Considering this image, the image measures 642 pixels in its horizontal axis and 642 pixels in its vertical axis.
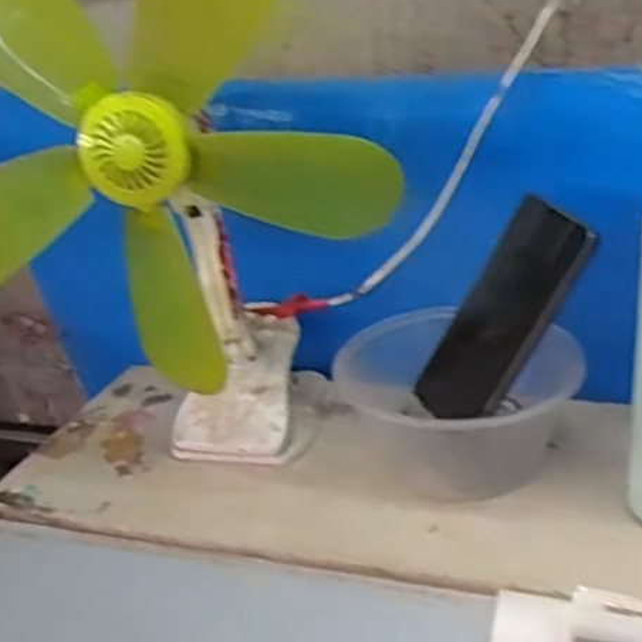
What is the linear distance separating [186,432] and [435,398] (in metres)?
0.19

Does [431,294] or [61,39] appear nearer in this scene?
[61,39]

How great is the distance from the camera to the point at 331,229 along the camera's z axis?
56.0 cm

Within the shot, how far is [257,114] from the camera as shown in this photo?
630mm

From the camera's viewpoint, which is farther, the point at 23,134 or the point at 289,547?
the point at 23,134

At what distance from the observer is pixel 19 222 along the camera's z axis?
574 mm

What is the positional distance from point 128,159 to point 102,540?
0.825 feet

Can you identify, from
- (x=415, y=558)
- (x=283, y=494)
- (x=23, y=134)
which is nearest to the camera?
(x=415, y=558)

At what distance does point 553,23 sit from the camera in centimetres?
54.2

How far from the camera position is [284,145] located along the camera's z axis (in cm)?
51.3

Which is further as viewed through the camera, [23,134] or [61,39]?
[23,134]

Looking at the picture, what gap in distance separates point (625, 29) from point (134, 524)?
0.46 m

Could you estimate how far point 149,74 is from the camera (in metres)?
0.49

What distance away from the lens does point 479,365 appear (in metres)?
0.59

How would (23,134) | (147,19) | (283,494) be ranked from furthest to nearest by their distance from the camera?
(23,134)
(283,494)
(147,19)

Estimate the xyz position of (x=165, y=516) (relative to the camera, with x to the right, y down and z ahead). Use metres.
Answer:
(-0.110, 0.138, 0.599)

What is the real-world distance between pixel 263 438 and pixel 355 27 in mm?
297

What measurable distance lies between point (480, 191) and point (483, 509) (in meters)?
0.22

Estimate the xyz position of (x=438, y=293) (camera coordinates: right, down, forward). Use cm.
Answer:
(8.6, -2.0, 62.0)

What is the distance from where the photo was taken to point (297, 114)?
625mm

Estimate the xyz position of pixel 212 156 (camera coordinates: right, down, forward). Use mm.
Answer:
(-66, -100, 523)

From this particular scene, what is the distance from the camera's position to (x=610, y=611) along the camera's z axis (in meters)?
0.45

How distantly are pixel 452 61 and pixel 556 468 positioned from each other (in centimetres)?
28.8
